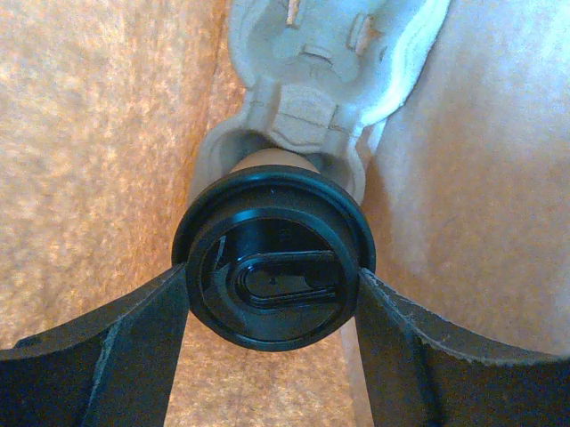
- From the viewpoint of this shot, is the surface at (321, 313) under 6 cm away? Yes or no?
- no
